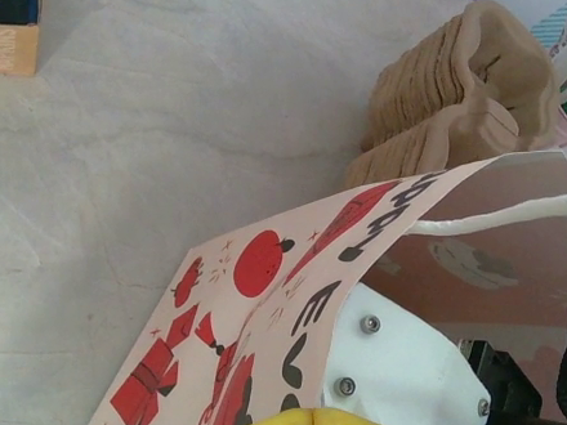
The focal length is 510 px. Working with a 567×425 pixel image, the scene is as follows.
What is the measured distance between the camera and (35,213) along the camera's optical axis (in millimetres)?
325

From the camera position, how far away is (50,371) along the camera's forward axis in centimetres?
30.2

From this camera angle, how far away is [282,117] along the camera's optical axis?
17.34 inches

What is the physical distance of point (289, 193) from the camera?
42.1cm

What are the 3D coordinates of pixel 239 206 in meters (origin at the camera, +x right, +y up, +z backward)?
(-0.034, 0.004, -0.396)

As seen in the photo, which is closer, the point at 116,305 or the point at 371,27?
the point at 116,305

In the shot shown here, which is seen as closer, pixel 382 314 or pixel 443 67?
pixel 382 314

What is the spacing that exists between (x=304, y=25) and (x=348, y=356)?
1.342ft

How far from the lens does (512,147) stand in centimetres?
34.9

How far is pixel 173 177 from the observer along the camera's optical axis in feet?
1.233

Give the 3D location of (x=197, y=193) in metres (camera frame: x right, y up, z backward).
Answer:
(-0.063, 0.013, -0.382)

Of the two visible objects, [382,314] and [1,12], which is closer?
[382,314]

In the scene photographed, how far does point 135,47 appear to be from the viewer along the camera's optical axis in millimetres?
392

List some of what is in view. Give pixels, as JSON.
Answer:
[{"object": "red paper bag", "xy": [227, 321]}]

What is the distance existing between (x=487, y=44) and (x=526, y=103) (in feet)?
0.183

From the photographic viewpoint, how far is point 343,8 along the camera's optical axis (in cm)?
51.6

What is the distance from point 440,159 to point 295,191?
141mm

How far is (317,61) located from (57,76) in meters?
0.227
